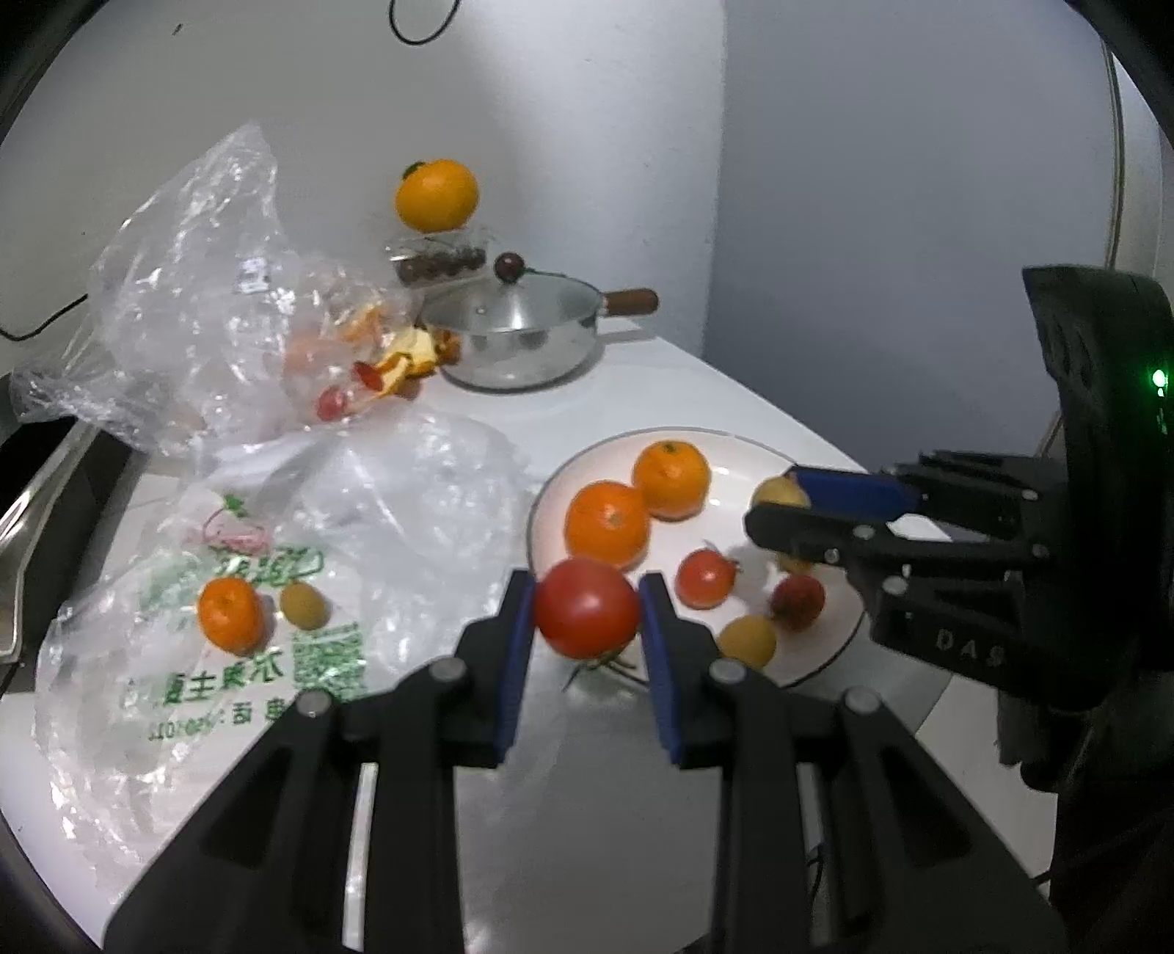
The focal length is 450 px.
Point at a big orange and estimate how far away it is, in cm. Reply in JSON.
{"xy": [609, 525], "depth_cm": 20.3}
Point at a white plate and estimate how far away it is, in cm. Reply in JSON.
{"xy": [739, 465], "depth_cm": 27.3}
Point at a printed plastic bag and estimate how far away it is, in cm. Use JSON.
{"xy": [397, 514], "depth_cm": 19.9}
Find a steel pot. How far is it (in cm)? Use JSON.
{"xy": [527, 332], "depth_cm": 33.9}
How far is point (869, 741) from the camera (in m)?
0.05
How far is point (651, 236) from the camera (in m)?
0.70
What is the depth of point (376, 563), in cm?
21.6
